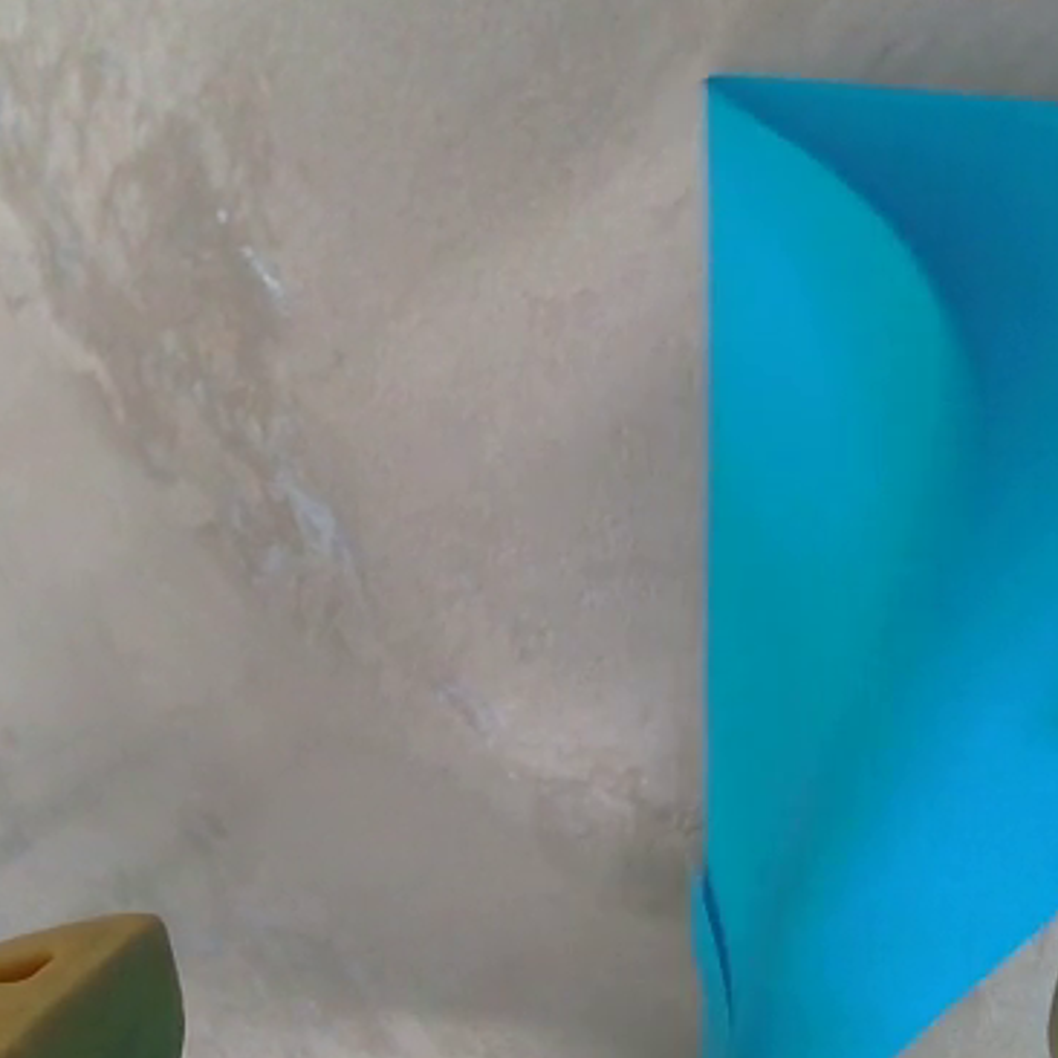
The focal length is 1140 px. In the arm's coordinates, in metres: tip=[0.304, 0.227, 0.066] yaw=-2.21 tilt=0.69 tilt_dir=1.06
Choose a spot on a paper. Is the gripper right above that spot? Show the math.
Paper: pixel (1050, 510)
Going straight down, the gripper lands at: (883, 702)
Error right in the image ≈ 0.013 m
Error up in the image ≈ 0.027 m
Image right, in the arm's axes = (cos(yaw), sin(yaw)) = (cos(-2.21), sin(-2.21)) = (-0.597, -0.803)
Image up, in the arm's axes = (-sin(yaw), cos(yaw)) = (0.803, -0.597)
Move = error right × image right + error up × image up = 0.013 × (-0.597, -0.803) + 0.027 × (0.803, -0.597) = (0.014, -0.027) m
New position = tip + move = (0.304, 0.227) + (0.014, -0.027) = (0.318, 0.200) m
Length of the move = √(0.014² + (-0.027)²) = 0.030 m
Lined up (within 0.02 m)? 0.030 ≥ 0.02, so no
